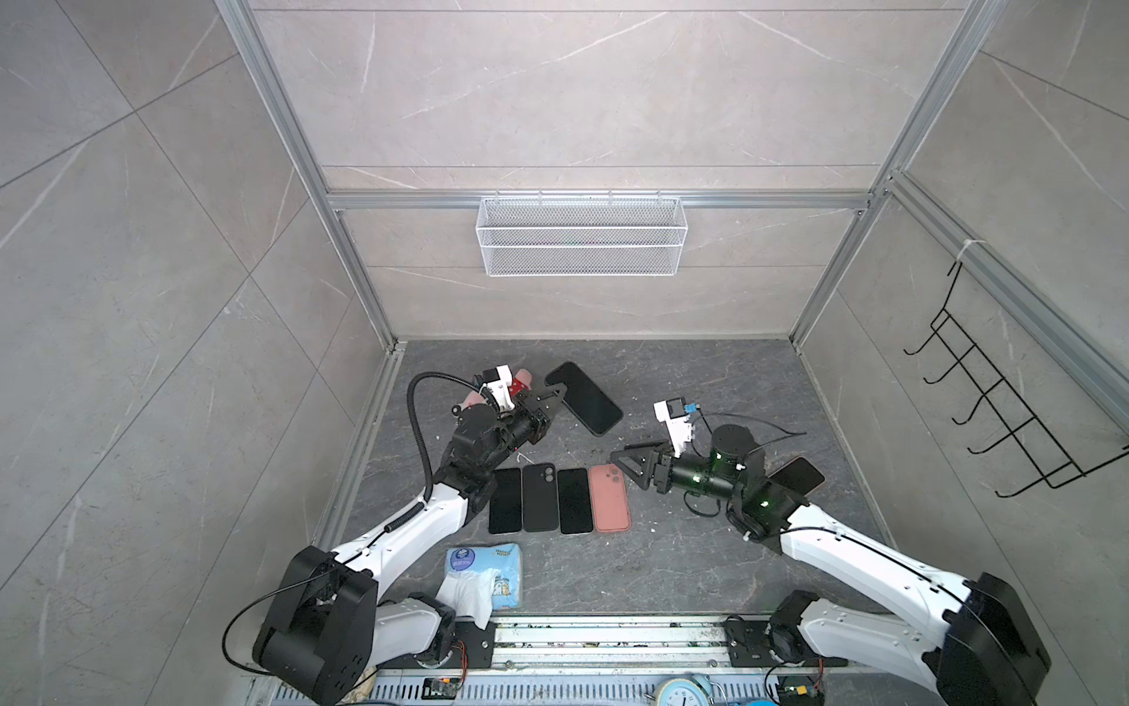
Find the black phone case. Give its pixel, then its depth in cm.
(540, 490), 92.7 cm
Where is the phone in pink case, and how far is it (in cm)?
(575, 509), 90.6 cm
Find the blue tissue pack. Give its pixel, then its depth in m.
(505, 558), 0.795 m
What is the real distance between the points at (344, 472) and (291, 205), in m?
0.59
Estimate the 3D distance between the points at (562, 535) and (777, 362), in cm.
76.0
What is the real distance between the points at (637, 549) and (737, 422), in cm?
41.3
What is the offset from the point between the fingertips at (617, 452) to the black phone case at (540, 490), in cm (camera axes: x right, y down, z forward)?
-14.7, 11.7, 19.4
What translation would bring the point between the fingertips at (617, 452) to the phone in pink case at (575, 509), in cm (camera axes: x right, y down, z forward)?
-7.2, 15.2, 17.3
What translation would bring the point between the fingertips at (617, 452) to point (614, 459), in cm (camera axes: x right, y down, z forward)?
-0.9, 0.5, -3.4
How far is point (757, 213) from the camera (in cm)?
98.8
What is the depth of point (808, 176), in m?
0.92
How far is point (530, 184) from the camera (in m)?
0.93
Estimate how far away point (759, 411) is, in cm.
108.3
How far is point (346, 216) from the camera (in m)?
0.98
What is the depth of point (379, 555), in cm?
46.2
